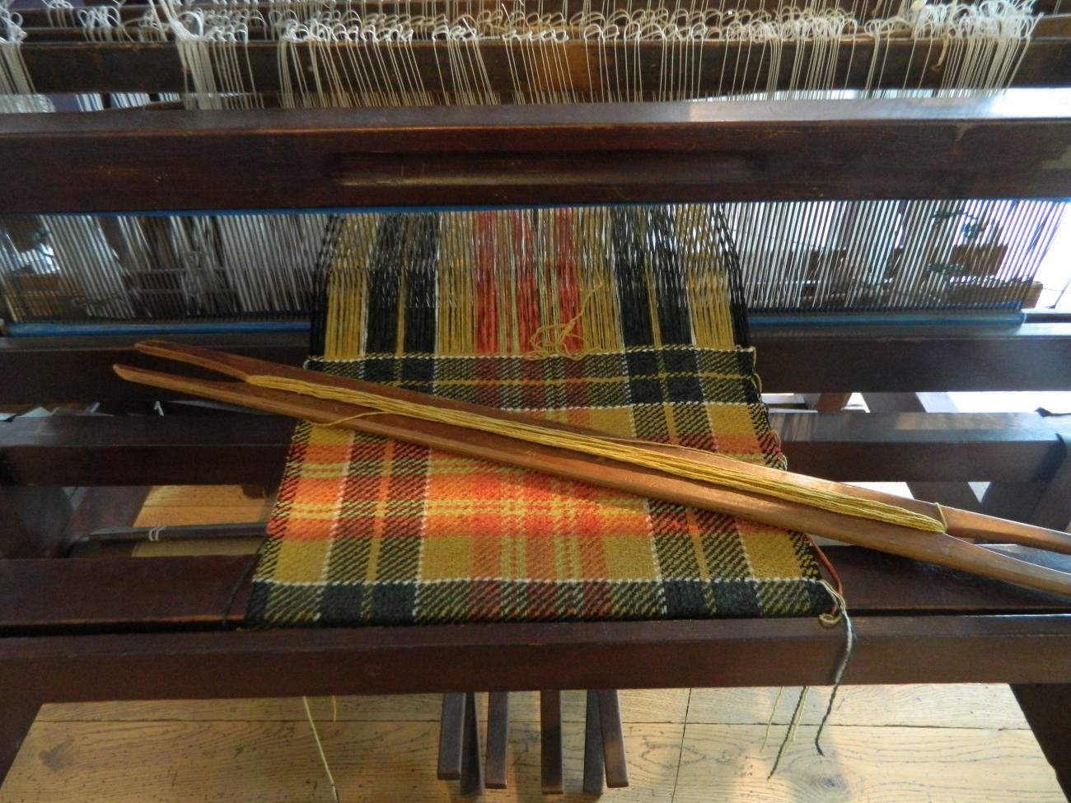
- the wooden slat at column 550, row 743 camera distance: 1.050 m
- the yellow yarn at column 615, row 455 end-to-end length: 0.546 m
- depth reading for the woven plaid cloth: 0.724 m
- the yellow yarn at column 615, row 455 depth estimate: 0.731 m
- spatial distance the wooden slat at column 550, row 743 to the woven plaid cloth at column 521, row 517: 0.438 m
